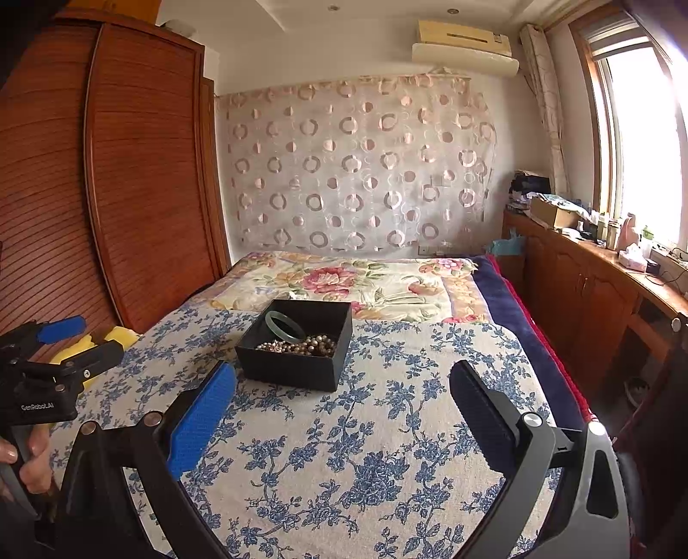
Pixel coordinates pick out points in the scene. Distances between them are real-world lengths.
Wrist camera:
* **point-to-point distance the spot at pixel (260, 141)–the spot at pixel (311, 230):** 0.92m
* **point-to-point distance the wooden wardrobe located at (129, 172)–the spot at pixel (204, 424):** 1.14m
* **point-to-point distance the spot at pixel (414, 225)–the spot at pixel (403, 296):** 1.15m
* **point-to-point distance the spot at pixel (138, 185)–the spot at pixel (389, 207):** 1.77m
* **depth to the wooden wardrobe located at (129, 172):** 0.72m
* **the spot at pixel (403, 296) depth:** 1.12m
